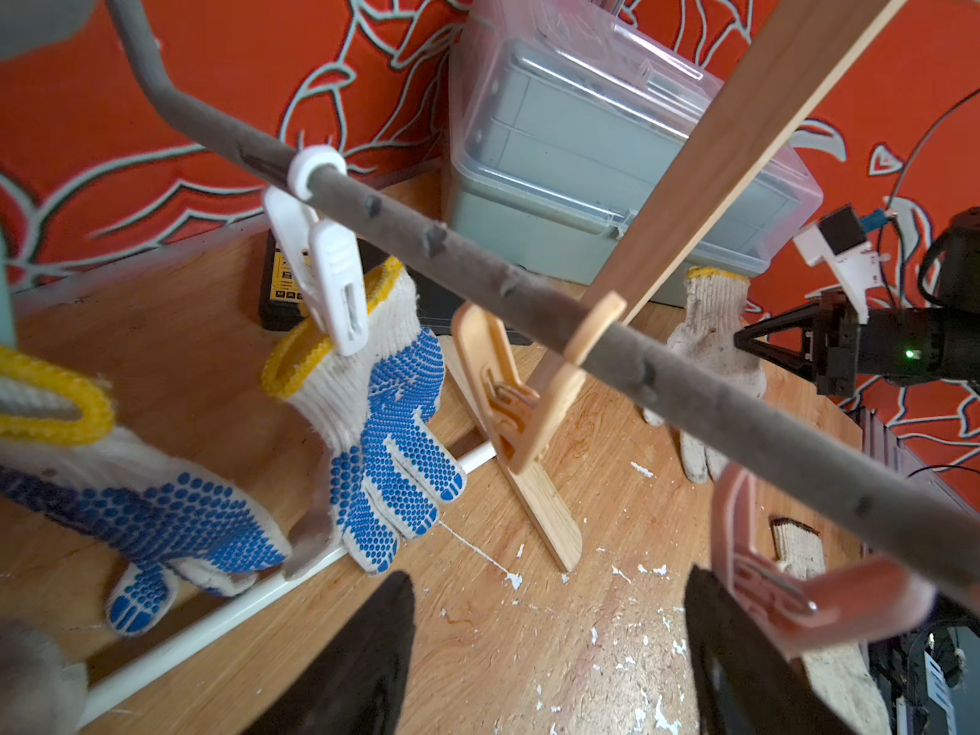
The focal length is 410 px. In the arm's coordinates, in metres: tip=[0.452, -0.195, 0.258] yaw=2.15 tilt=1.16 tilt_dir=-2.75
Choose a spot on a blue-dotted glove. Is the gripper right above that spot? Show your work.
Blue-dotted glove: pixel (384, 433)
Going straight down, the gripper lands at: (400, 656)
Gap right in the image ≈ -0.042 m
Gap up in the image ≈ 0.087 m
Image right, in the arm's axes = (cos(yaw), sin(yaw)) = (cos(2.15), sin(2.15)) = (-0.547, 0.837)
Image up, in the arm's axes = (-sin(yaw), cos(yaw)) = (-0.837, -0.547)
Move = gap right × image right + gap up × image up = -0.042 × (-0.547, 0.837) + 0.087 × (-0.837, -0.547) = (-0.050, -0.083) m
Target = tip + move = (0.452, -0.195) + (-0.050, -0.083) = (0.402, -0.278) m
Distance to move = √((-0.050)² + (-0.083)²) = 0.097 m
Lined up (within 0.02 m)? 0.097 ≥ 0.02, so no
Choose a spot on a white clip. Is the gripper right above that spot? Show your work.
White clip: pixel (326, 280)
Going straight down, the gripper lands at: (400, 656)
Gap right in the image ≈ -0.072 m
Gap up in the image ≈ 0.087 m
Image right, in the arm's axes = (cos(yaw), sin(yaw)) = (cos(2.15), sin(2.15)) = (-0.547, 0.837)
Image up, in the arm's axes = (-sin(yaw), cos(yaw)) = (-0.837, -0.547)
Move = gap right × image right + gap up × image up = -0.072 × (-0.547, 0.837) + 0.087 × (-0.837, -0.547) = (-0.033, -0.108) m
Target = tip + move = (0.452, -0.195) + (-0.033, -0.108) = (0.419, -0.303) m
Distance to move = √((-0.033)² + (-0.108)²) = 0.113 m
Lined up (within 0.02 m)? 0.113 ≥ 0.02, so no
